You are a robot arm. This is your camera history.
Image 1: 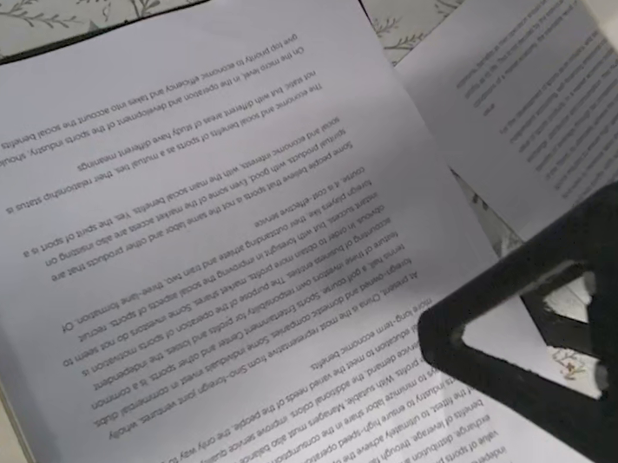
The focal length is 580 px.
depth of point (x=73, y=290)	247 millimetres
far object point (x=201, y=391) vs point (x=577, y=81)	Point (x=577, y=81)
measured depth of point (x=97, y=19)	293 millimetres
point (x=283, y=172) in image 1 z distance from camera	272 millimetres
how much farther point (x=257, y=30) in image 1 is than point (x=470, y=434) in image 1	46 millimetres
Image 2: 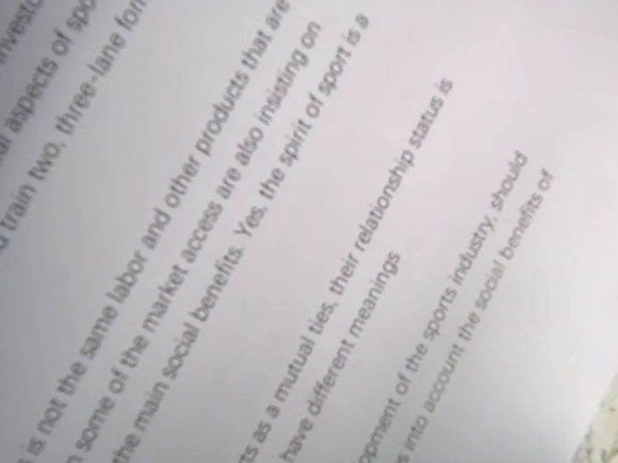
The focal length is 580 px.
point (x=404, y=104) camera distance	107 millimetres
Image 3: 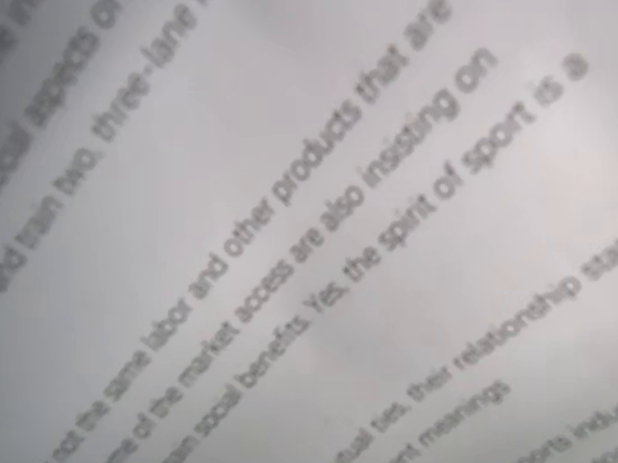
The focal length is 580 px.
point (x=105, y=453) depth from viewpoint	90 millimetres
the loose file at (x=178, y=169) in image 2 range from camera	102 millimetres
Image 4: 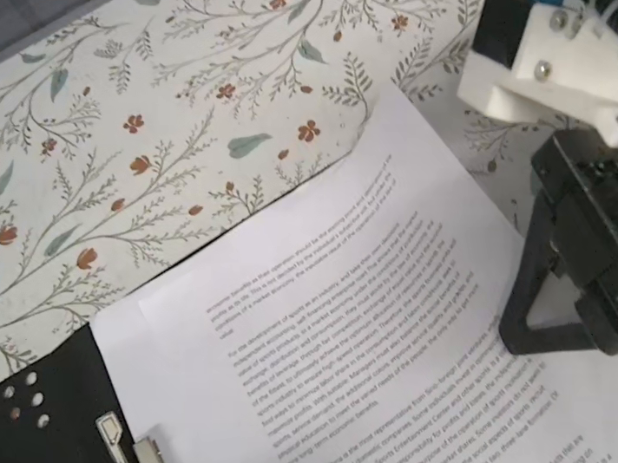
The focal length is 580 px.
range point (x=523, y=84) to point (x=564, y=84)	16 millimetres
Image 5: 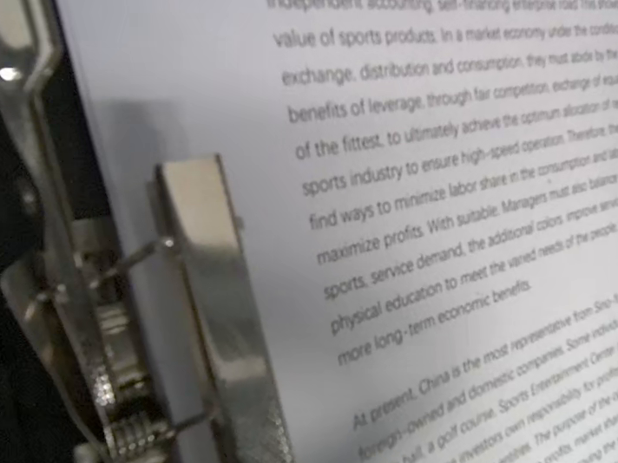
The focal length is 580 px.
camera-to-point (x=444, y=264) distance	132 millimetres
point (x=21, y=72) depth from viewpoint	95 millimetres
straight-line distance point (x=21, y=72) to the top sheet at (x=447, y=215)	85 millimetres
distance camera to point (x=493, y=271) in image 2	108 millimetres
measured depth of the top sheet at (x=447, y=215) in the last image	133 millimetres
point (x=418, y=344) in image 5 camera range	127 millimetres
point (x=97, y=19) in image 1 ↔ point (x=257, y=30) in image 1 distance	73 millimetres
